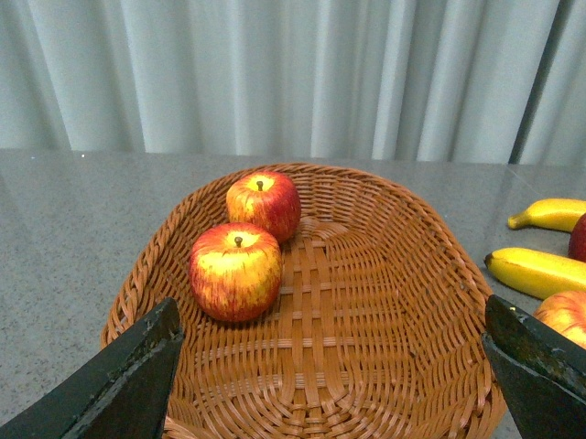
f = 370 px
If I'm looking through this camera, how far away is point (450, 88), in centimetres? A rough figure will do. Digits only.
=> 58
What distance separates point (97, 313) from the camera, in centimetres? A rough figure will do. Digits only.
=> 31
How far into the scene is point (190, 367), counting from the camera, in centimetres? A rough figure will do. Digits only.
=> 24
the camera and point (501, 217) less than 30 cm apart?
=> No.
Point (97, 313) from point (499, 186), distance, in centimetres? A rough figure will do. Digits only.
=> 55
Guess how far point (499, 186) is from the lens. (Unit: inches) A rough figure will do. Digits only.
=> 22
